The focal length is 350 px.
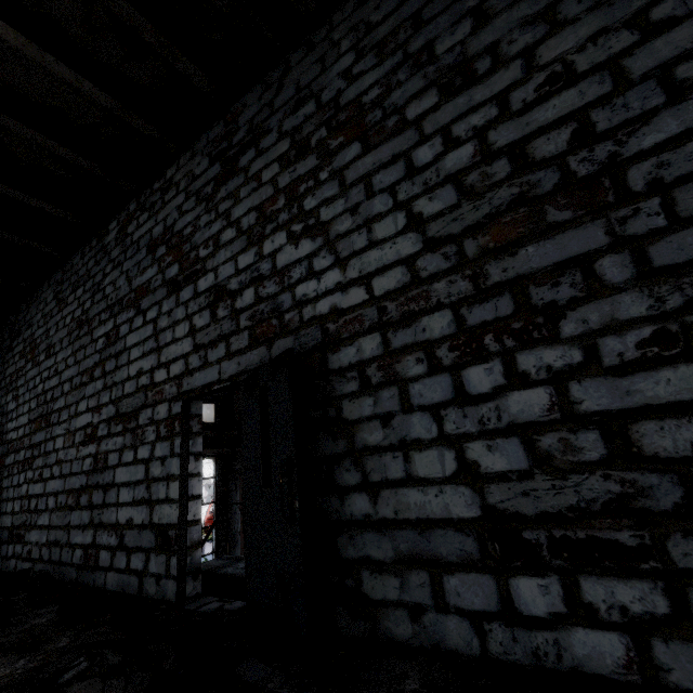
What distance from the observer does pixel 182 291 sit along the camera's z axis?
190 inches

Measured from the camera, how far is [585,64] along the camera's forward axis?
2.40 metres

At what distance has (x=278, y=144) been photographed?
4234 millimetres

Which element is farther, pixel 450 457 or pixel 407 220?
pixel 407 220

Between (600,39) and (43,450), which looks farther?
(43,450)

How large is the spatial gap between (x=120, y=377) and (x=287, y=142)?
13.9 ft

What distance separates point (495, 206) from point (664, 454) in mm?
1852

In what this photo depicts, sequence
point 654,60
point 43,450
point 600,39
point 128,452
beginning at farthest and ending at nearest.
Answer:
point 43,450 > point 128,452 > point 600,39 > point 654,60

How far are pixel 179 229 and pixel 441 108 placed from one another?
4049mm

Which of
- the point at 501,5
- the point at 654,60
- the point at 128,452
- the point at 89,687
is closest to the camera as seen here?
the point at 89,687

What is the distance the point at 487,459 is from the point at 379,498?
87 cm

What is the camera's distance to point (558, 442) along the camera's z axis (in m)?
2.06

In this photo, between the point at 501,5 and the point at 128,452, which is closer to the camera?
the point at 501,5

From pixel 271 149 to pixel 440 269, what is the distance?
116 inches

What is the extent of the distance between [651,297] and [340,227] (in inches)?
96.4

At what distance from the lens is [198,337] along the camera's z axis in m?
4.39

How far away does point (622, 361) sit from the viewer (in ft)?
6.47

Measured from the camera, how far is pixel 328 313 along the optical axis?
10.7 feet

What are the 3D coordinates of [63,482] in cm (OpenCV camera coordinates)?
(-474, 227, 580)

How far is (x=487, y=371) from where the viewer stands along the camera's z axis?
2365 millimetres

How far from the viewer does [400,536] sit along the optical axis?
8.14 feet

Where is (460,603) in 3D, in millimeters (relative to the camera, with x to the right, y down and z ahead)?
(721, 1622, 2186)

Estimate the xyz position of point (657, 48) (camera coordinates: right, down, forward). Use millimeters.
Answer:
(1953, -1872, 2174)
